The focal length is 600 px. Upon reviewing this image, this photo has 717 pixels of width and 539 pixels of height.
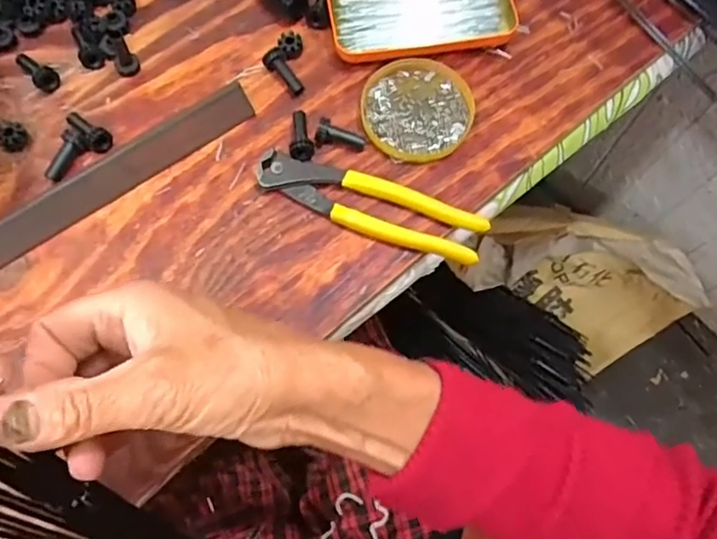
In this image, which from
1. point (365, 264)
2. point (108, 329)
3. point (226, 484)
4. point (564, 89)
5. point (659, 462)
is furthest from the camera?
point (226, 484)

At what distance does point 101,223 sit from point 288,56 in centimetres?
18.9

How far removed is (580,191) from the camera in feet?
4.114

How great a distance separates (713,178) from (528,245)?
31.0 cm

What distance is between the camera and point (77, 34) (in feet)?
1.533

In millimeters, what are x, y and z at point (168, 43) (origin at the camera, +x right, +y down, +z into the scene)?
(-151, -179, 478)

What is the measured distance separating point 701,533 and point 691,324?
1.085 m

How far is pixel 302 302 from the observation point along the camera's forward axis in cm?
40.6

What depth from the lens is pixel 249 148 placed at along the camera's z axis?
0.448 meters

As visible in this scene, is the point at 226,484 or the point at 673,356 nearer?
the point at 226,484

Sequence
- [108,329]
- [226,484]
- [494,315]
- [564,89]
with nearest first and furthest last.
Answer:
[108,329], [564,89], [226,484], [494,315]

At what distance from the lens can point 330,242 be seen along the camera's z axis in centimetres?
42.3

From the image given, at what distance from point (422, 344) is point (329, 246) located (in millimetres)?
776

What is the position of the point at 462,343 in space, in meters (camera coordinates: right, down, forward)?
(0.200, 0.141, 1.154)

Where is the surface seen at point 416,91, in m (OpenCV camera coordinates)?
(0.045, -0.137, 0.465)

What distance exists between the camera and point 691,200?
1.033m

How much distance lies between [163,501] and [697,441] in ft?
3.391

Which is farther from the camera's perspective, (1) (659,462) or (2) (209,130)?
(2) (209,130)

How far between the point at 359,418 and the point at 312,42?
33.7 centimetres

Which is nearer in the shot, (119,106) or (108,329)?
(108,329)

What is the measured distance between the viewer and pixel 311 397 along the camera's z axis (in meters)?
0.242

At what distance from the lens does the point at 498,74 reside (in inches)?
18.76

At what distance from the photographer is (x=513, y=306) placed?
114.9 centimetres
